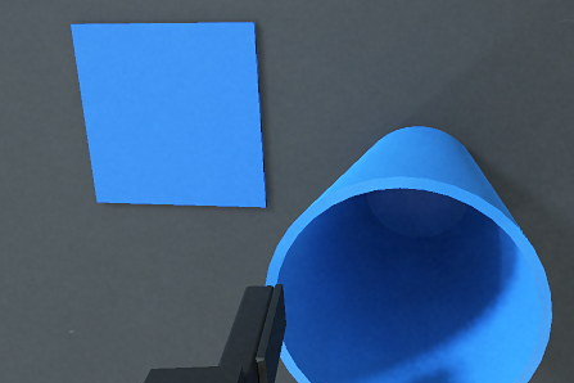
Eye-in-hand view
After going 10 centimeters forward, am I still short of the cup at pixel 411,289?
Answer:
no
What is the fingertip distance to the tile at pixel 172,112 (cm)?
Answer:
16.3
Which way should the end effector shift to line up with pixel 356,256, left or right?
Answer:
left
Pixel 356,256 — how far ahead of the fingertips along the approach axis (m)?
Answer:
0.070
